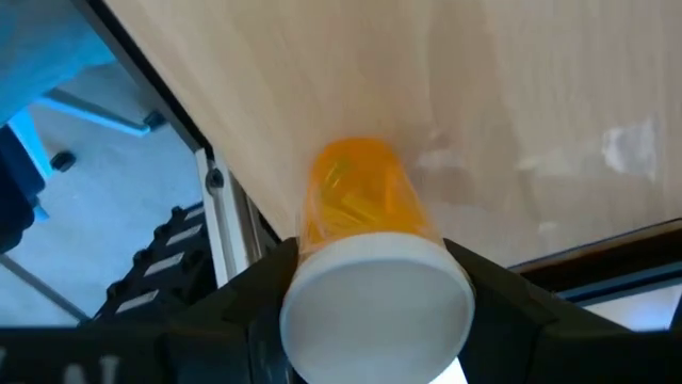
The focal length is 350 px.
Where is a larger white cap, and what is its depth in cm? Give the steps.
Location: (377, 316)
Opposite edges: (282, 308), (473, 308)
Apparent size = 473 - 282 = 191 px
Real size ~ 4.0 cm
Distance from the camera = focal length * real size / apparent size = 350 * 4.0 / 191 = 7.3 cm
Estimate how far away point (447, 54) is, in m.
0.106
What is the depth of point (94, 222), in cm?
130.8
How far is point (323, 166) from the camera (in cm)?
11.5
